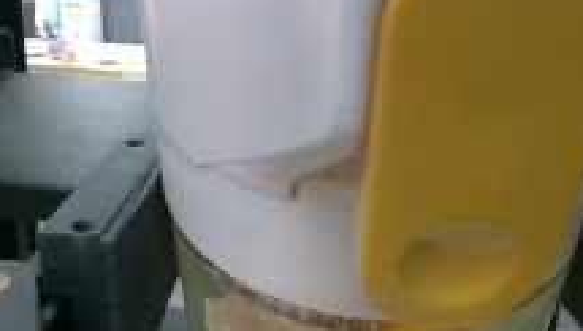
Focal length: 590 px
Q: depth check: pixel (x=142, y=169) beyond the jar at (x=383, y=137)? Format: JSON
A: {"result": true}
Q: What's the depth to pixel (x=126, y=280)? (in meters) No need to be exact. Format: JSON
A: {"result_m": 0.08}
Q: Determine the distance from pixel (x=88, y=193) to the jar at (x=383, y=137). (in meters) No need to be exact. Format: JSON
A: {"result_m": 0.05}
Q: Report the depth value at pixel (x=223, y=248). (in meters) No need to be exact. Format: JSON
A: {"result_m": 0.07}
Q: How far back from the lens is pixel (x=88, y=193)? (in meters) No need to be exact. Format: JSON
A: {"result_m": 0.08}
